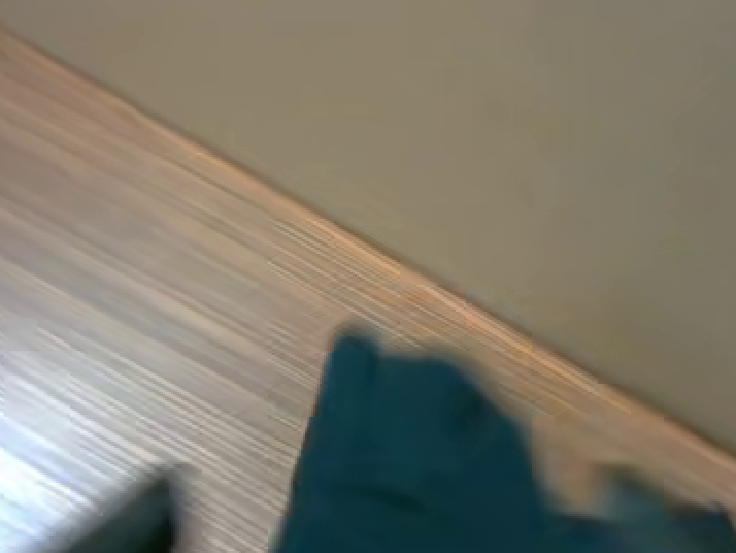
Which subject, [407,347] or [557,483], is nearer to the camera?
[557,483]

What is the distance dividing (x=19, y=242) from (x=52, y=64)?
138 millimetres

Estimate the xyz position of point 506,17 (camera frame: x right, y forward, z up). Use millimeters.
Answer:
(52, 245, 97)

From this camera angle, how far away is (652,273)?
0.291 m

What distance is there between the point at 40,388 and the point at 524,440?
22.3 centimetres

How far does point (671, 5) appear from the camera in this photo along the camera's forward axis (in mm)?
213

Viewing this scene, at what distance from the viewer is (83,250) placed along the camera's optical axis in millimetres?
341

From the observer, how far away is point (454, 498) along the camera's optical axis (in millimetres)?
300

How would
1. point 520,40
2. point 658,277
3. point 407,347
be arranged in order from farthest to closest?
point 407,347 → point 658,277 → point 520,40

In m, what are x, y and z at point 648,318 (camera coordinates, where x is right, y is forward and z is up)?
(0.133, 0.310, -0.020)

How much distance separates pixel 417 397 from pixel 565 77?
0.538ft

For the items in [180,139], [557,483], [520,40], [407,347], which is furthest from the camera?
[180,139]

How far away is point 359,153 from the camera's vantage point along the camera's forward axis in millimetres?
334

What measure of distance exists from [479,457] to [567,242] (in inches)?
4.30

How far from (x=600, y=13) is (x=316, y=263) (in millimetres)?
196

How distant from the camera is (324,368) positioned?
32.9 centimetres

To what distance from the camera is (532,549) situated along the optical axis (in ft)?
0.972

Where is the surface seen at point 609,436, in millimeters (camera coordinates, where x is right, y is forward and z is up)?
(124, 338, -82)

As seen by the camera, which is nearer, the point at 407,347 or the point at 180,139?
the point at 407,347

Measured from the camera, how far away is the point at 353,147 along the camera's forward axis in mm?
333

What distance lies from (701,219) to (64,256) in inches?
11.58

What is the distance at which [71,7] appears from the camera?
37.1 centimetres

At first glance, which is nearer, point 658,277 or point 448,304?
point 658,277
